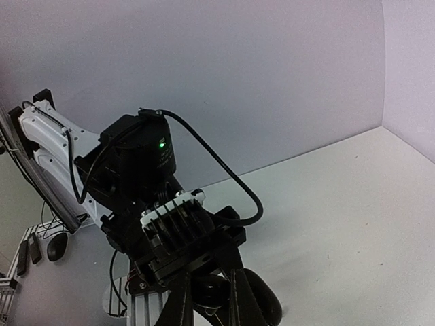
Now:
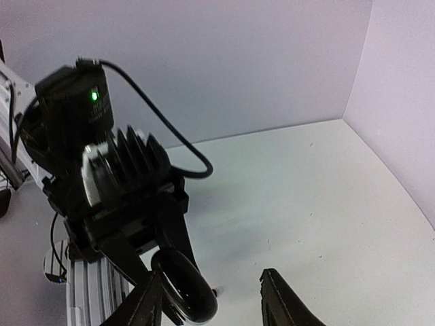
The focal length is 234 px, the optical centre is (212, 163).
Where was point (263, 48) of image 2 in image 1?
[292, 71]
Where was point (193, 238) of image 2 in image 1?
[253, 263]
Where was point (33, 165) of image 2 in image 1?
[91, 205]
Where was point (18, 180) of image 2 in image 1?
[74, 225]
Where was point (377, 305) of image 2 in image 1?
out of view
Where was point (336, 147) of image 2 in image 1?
[381, 155]
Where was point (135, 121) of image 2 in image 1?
[184, 160]
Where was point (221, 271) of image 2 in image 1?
[283, 292]
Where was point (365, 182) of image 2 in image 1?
[414, 182]
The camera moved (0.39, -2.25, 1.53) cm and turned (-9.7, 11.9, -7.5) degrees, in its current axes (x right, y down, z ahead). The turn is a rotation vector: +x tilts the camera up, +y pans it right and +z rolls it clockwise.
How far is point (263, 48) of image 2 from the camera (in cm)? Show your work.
In image 1: (292, 71)
Lens distortion: too large to triangulate
Depth by eye ≈ 49.1 cm
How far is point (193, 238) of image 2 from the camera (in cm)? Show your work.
In image 1: (253, 263)
Lens distortion: too large to triangulate
Depth by eye ≈ 43.3 cm
